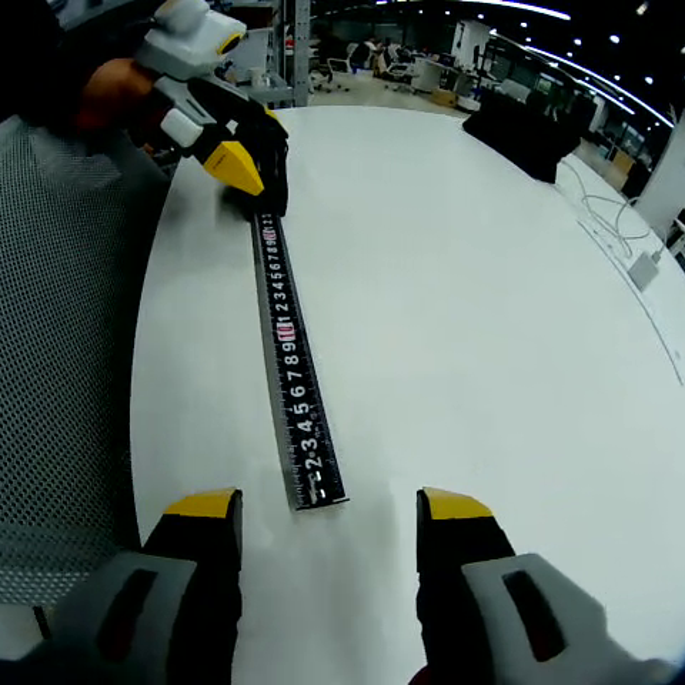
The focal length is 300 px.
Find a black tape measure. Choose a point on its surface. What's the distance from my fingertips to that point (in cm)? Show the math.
Where the fingertips would meet: pixel (329, 489), depth: about 12.5 cm
Black tape measure: pixel (303, 434), depth: about 15.4 cm
Forward = object depth - fingertip depth = 15.4 - 12.5 = 2.9 cm
Right of the fingertips: about -1.3 cm
Down from the fingertips: about -1.8 cm
Distance = sqrt(forward^2 + right^2 + down^2) = sqrt(2.9^2 + (-1.3)^2 + (-1.8)^2) = 3.7 cm
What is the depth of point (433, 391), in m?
0.180
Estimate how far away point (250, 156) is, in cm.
21.7
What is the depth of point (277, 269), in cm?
21.7
